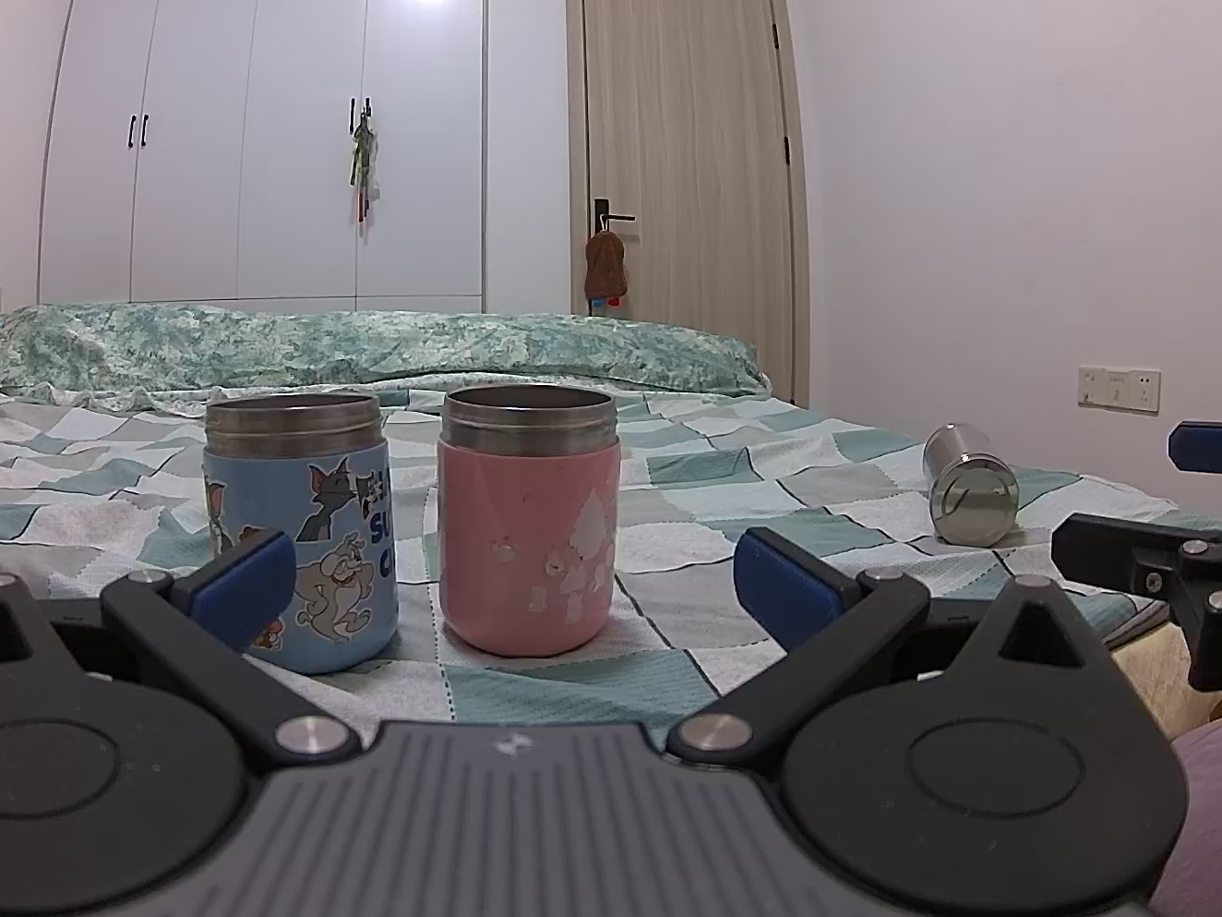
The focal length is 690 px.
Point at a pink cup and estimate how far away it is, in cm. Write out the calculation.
Position in the image: (529, 520)
Opposite edges: (437, 521), (617, 521)
Span in pixels = 617 − 437 = 180 px
Real span ≈ 7.9 cm
Distance from the camera = focal length × real span ÷ span in pixels = 690 × 7.9 ÷ 180 = 30.3 cm
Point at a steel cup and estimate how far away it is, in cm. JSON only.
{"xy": [970, 494], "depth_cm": 37.9}
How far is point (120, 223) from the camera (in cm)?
224.8
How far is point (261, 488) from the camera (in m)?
0.255
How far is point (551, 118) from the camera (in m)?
2.408
